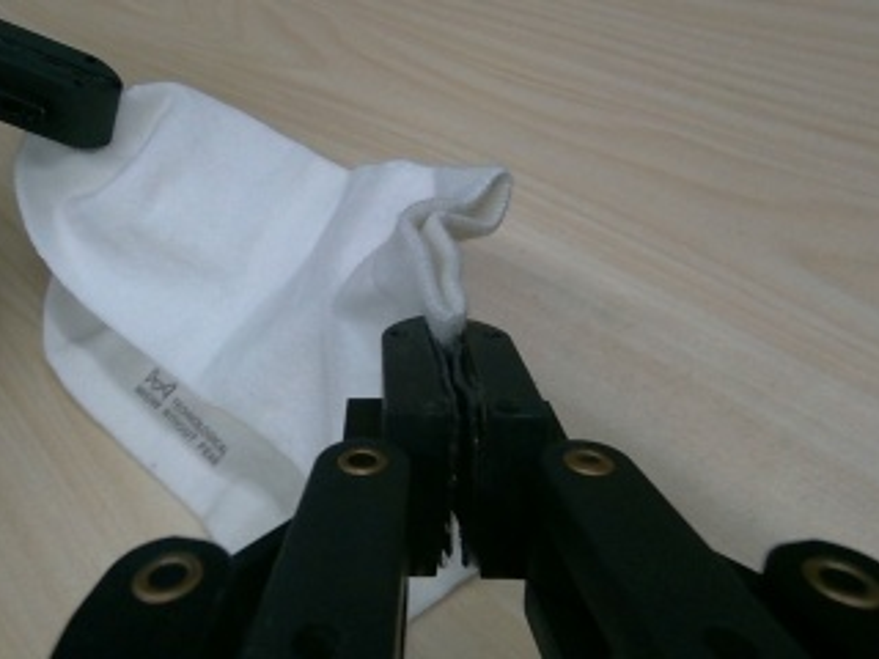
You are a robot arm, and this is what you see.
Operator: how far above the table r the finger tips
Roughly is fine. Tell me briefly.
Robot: The drop is 3 in.
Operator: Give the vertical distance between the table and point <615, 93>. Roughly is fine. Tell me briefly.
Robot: It's 0 in up.
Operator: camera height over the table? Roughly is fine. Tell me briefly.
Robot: It's 7 in up.
